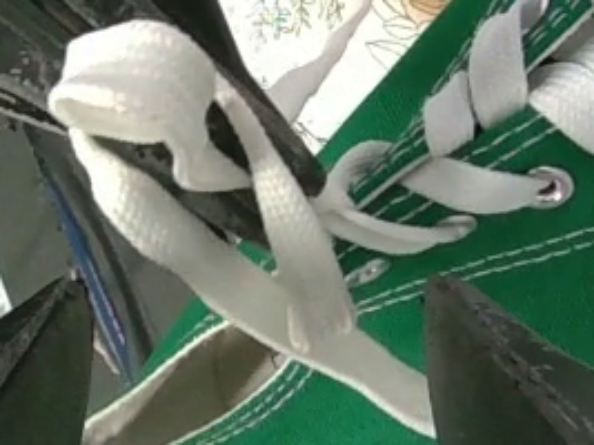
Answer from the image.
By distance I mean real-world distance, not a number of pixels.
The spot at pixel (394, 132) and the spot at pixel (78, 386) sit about 7 centimetres from each other.
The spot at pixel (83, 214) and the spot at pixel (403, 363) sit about 21 centimetres from each other.
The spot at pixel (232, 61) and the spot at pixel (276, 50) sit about 12 centimetres from each other.
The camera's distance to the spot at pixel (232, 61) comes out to 16 centimetres.
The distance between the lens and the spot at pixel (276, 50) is 28 centimetres.
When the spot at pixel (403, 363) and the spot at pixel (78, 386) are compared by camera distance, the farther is the spot at pixel (403, 363).
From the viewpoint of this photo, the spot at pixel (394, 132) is 17 centimetres away.
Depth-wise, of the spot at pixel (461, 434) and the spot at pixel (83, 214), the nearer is the spot at pixel (461, 434).
